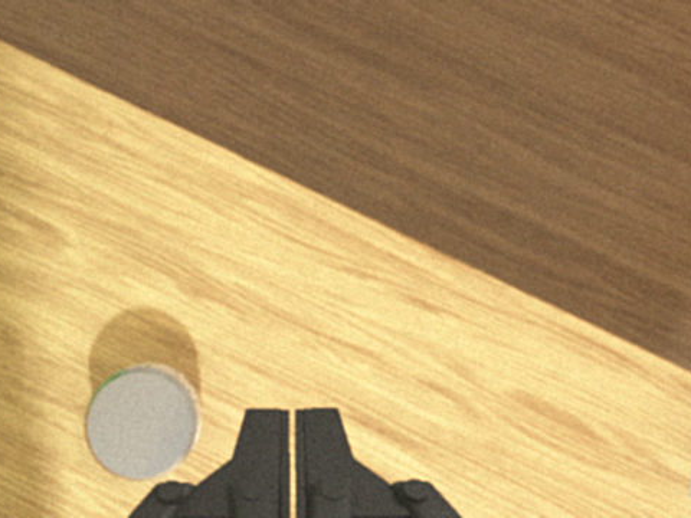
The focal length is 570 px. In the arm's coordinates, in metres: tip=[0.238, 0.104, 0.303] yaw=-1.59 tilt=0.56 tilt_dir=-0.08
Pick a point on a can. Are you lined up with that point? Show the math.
Can: pixel (143, 422)
Going straight down, the gripper lands at: (276, 341)
Gap right in the image ≈ -0.100 m
Gap up in the image ≈ -0.055 m
Image right, in the arm's axes = (cos(yaw), sin(yaw)) = (cos(-1.59), sin(-1.59)) = (-0.019, -1.000)
Image up, in the arm's axes = (-sin(yaw), cos(yaw)) = (1.000, -0.019)
Move = gap right × image right + gap up × image up = -0.100 × (-0.019, -1.000) + (-0.055) × (1.000, -0.019) = (-0.053, 0.101) m
Goal = tip + move = (0.238, 0.104) + (-0.053, 0.101) = (0.185, 0.205) m
Length of the move = √((-0.053)² + 0.101²) = 0.114 m
Lined up (within 0.02 m)? 0.114 ≥ 0.02, so no
